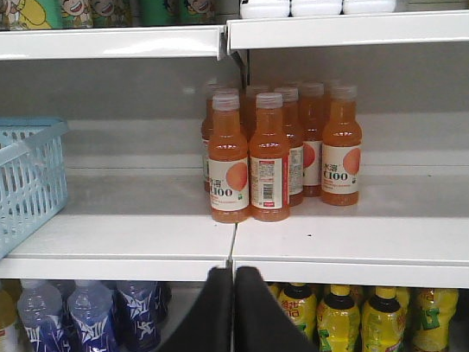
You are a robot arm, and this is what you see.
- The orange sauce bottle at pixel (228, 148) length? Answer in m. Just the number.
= 0.200
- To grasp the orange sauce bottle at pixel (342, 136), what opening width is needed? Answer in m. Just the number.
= 0.057
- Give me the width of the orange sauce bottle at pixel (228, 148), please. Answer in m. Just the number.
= 0.058
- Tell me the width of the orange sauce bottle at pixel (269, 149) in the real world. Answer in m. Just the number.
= 0.056
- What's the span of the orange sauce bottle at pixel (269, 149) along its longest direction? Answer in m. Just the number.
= 0.197
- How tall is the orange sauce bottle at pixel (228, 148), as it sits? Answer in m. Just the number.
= 0.192
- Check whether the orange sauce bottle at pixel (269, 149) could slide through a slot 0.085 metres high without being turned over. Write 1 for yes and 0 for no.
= 0
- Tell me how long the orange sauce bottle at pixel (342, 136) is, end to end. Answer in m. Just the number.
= 0.195
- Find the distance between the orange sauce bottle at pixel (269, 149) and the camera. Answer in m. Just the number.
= 0.640
